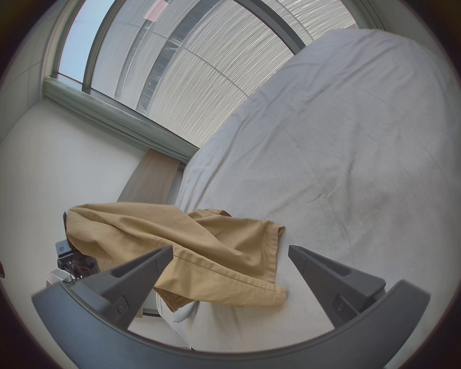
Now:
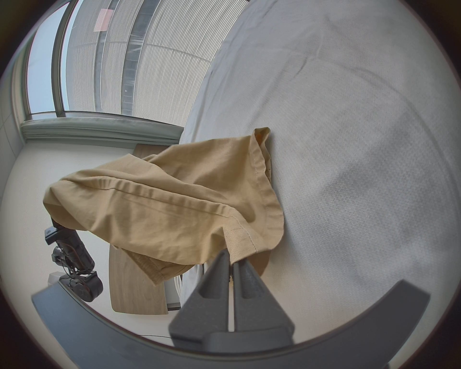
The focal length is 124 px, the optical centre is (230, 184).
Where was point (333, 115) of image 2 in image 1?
[316, 239]
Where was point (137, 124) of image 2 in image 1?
[157, 131]
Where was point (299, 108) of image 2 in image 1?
[303, 225]
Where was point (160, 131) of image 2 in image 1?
[175, 145]
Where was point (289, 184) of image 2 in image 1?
[285, 261]
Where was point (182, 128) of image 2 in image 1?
[194, 148]
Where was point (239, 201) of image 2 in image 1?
[257, 262]
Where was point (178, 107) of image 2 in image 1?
[198, 128]
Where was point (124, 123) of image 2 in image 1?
[145, 126]
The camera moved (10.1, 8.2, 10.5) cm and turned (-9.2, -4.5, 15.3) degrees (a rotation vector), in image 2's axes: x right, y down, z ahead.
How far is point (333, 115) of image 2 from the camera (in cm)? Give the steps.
Same point in image 1: (316, 239)
Lens distortion: too large to triangulate
Estimated depth ≈ 7.8 cm
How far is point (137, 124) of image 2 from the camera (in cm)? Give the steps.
Same point in image 1: (157, 131)
Lens distortion: too large to triangulate
Estimated depth ≈ 94.7 cm
